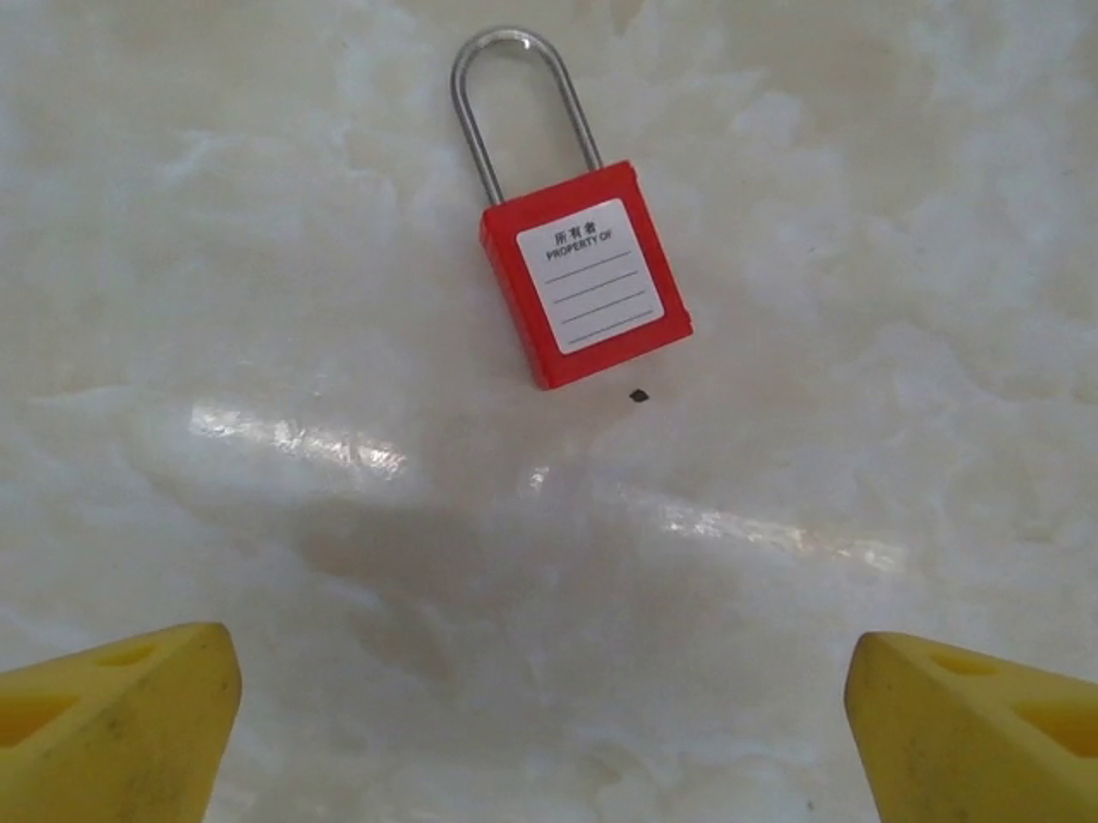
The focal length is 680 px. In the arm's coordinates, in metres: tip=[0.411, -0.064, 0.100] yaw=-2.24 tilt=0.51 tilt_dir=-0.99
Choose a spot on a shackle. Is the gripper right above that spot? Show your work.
Shackle: at (498, 35)
Going straight down, the gripper lands at: (487, 555)
Gap right in the picture ≈ 0.002 m
Gap up in the picture ≈ 0.136 m
Picture right, in the arm's axes = (cos(yaw), sin(yaw)) = (cos(-2.24), sin(-2.24)) = (-0.620, -0.784)
Picture up, in the arm's axes = (-sin(yaw), cos(yaw)) = (0.784, -0.620)
Move = gap right · picture right + gap up · picture up = 0.002 · (-0.620, -0.784) + 0.136 · (0.784, -0.620) = (0.105, -0.086) m
Goal = tip + move = (0.411, -0.064) + (0.105, -0.086) = (0.516, -0.150) m
Distance to move = √(0.105² + (-0.086)²) = 0.136 m
Lined up (within 0.02 m)? 0.136 ≥ 0.02, so no
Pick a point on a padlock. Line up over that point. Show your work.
Padlock: at (573, 249)
Going straight down, the gripper lands at: (487, 555)
Gap right in the picture ≈ 0.017 m
Gap up in the picture ≈ 0.076 m
Picture right, in the arm's axes = (cos(yaw), sin(yaw)) = (cos(-2.24), sin(-2.24)) = (-0.620, -0.784)
Picture up, in the arm's axes = (-sin(yaw), cos(yaw)) = (0.784, -0.620)
Move = gap right · picture right + gap up · picture up = 0.017 · (-0.620, -0.784) + 0.076 · (0.784, -0.620) = (0.049, -0.060) m
Goal = tip + move = (0.411, -0.064) + (0.049, -0.060) = (0.460, -0.124) m
Distance to move = √(0.049² + (-0.060)²) = 0.077 m
Lined up to begin with (within 0.02 m)? 0.077 ≥ 0.02, so no
